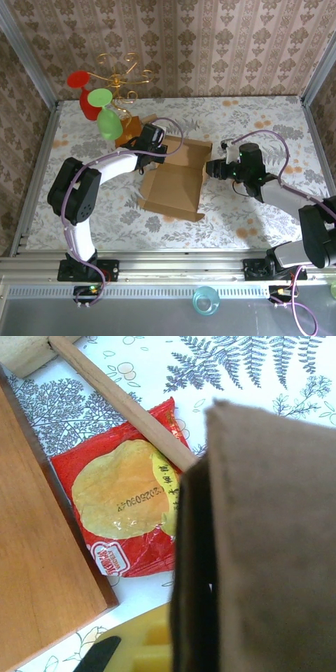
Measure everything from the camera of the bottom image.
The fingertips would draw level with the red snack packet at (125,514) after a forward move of 5.3 cm.
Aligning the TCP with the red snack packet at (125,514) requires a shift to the left.
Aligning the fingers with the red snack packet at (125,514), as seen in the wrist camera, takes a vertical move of 0.7 cm up.
